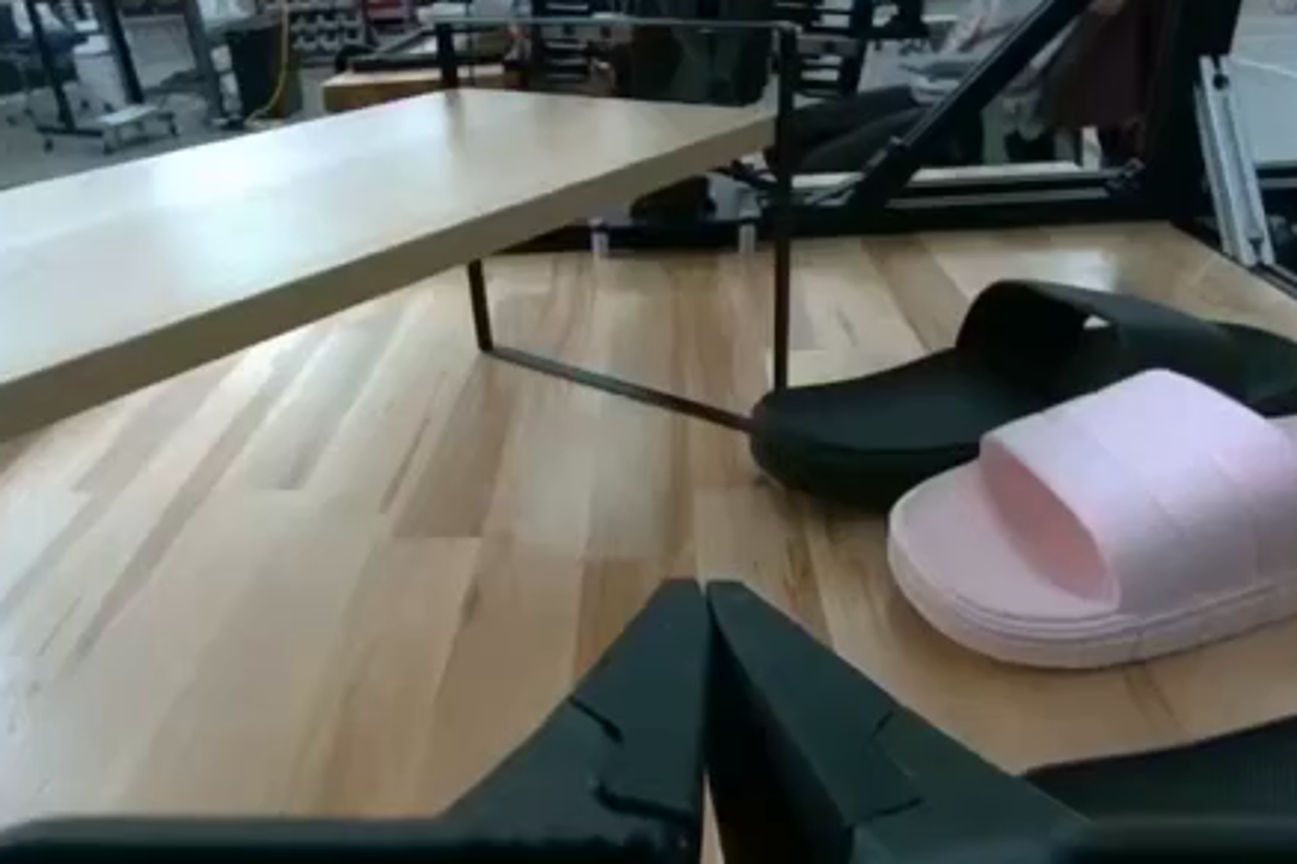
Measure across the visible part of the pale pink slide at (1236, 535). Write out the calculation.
Physical span ≈ 8.4 cm
Endpoints: (1192, 381), (1261, 620)
Span in pixels = √((1261 - 1192)² + (620 - 381)²) = 249 px
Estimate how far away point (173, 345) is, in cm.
21.8
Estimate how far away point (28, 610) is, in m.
0.37
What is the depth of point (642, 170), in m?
0.33
